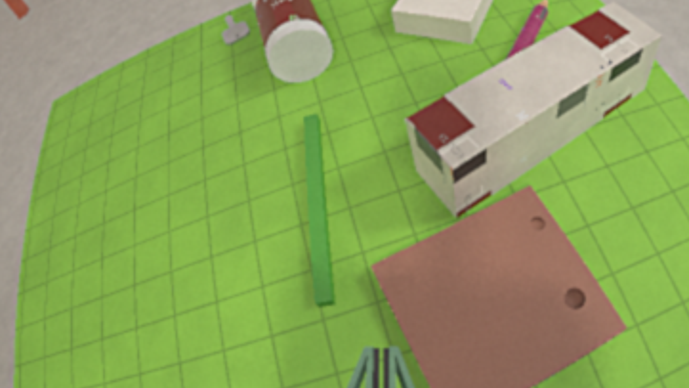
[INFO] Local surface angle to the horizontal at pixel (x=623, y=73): 89°
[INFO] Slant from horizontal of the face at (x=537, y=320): 0°
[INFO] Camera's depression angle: 55°
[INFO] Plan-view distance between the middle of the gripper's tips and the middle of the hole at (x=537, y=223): 4.7 inches
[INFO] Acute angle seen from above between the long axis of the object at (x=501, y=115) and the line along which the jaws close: 33°
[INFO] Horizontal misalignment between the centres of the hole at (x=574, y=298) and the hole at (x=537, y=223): 2.0 inches
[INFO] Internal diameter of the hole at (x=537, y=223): 0.4 inches
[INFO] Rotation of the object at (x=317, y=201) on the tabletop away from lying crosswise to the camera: 85°
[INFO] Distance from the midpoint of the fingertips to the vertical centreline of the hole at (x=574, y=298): 4.0 inches
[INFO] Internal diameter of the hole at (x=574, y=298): 0.5 inches
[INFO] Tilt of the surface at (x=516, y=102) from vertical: 90°
